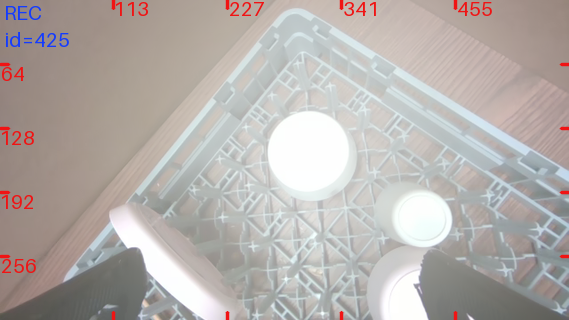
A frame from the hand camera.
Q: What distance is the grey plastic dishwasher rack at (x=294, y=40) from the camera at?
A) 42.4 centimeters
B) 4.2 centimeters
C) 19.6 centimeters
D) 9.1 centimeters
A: A)
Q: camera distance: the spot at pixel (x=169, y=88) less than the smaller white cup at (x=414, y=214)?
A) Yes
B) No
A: B)
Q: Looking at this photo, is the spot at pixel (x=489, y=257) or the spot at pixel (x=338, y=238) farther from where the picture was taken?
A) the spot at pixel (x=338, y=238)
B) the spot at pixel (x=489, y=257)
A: A)
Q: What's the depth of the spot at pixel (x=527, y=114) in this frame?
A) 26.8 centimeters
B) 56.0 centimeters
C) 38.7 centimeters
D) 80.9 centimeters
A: C)
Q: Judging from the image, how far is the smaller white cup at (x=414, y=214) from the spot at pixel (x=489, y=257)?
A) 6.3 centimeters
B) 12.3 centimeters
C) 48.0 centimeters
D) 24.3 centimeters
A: B)
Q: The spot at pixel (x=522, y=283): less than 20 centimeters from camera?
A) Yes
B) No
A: B)
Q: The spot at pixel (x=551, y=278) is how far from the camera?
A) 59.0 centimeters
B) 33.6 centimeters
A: B)
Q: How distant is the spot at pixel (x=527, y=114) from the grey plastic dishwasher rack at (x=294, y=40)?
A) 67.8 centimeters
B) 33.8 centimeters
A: B)
